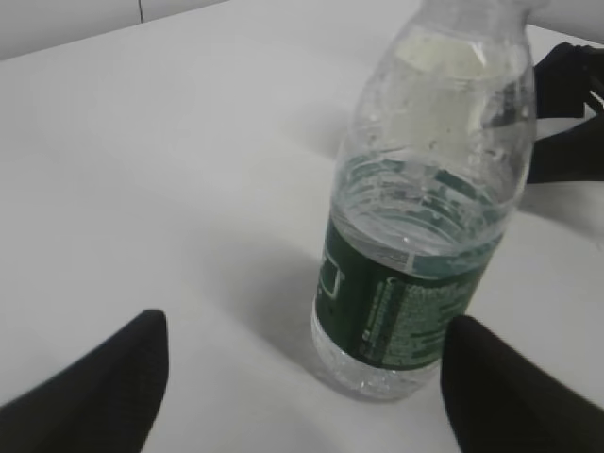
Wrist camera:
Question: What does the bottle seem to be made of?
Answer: It seems to be made of clear plastic.

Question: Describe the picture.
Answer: A clear bottle with a green label stands on a white surface, with dark gripper fingers at the bottom edge and a black object at the upper right.

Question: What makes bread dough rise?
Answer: Yeast

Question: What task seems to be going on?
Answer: Reaching for a bottle

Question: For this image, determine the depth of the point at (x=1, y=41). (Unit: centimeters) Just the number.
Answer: 39.3

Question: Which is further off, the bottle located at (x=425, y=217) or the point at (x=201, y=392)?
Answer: point at (x=201, y=392)

